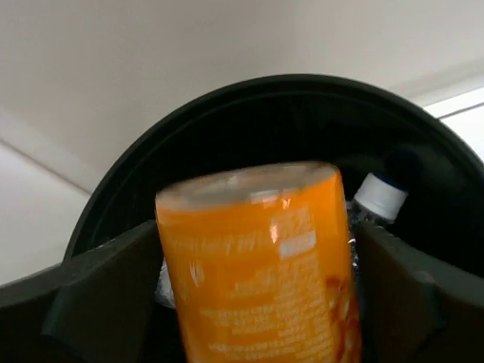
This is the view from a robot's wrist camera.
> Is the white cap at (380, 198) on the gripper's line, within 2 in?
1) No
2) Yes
1
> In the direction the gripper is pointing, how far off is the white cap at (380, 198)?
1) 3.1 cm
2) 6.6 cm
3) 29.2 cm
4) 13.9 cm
2
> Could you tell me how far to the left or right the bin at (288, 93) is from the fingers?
1.1 cm to the right
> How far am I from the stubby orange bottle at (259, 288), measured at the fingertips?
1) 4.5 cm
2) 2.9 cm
1
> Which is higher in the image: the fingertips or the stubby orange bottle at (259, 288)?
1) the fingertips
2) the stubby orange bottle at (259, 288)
1
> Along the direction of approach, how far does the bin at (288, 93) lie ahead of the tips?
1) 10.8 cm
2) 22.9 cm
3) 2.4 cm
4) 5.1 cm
1
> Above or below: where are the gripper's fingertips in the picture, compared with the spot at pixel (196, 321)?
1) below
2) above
2
